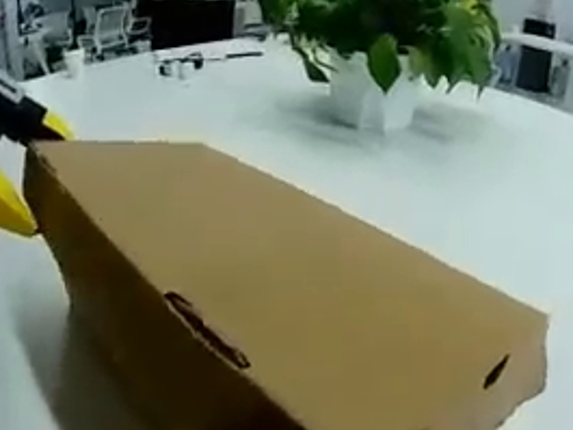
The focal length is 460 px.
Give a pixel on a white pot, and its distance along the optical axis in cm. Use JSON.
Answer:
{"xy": [364, 104], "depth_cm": 68.4}

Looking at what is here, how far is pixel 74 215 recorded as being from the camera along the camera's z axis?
192 mm

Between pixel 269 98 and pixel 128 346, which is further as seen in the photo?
pixel 269 98

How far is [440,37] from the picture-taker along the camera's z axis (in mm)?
588

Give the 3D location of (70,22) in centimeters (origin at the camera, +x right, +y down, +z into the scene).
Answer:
(-287.2, -258.2, 519.4)

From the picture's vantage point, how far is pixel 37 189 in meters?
0.231

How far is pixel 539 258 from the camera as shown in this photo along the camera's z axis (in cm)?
39.1

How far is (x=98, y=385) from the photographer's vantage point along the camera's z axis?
0.267m

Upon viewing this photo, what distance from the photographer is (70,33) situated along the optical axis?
5051mm

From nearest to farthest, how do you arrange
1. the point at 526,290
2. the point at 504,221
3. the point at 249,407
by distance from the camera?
the point at 249,407, the point at 526,290, the point at 504,221

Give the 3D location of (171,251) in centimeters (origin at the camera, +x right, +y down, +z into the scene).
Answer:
(-4.2, 1.3, 16.2)

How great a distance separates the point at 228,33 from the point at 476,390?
2992 millimetres

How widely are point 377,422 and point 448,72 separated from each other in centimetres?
63.8

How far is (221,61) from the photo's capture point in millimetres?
1290

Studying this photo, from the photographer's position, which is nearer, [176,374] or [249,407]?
[249,407]

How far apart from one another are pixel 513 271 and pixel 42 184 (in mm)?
376

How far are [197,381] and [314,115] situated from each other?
0.697 meters

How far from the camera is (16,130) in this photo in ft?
0.915
